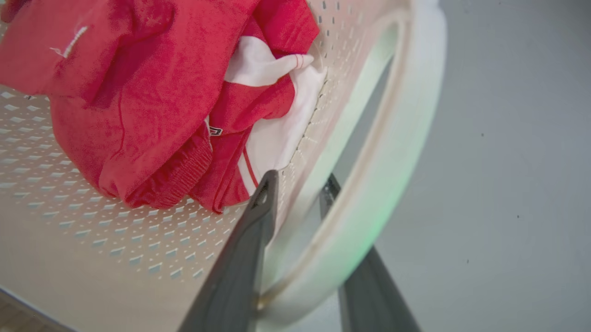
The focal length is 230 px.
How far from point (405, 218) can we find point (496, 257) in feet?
0.354

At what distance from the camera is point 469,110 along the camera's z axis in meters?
0.230

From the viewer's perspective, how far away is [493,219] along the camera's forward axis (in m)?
0.234

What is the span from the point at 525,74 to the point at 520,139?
0.218ft

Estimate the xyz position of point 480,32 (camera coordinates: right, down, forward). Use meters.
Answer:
(0.191, -0.136, 0.223)

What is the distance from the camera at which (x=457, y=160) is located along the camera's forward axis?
0.234 meters

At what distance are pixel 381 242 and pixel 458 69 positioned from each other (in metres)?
0.198

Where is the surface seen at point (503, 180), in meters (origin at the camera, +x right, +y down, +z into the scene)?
(0.219, 0.016, 0.231)

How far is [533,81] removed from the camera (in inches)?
8.70

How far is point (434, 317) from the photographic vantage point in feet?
0.799

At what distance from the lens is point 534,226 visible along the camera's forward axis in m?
0.229

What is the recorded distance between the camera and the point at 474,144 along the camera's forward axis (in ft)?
0.759

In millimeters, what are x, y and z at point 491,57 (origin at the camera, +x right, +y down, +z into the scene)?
(203, -110, 224)

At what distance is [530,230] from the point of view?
230mm

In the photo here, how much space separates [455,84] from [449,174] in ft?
0.305

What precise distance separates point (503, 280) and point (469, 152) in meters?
0.146

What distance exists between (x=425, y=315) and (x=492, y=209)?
0.136 metres

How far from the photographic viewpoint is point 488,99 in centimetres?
22.7
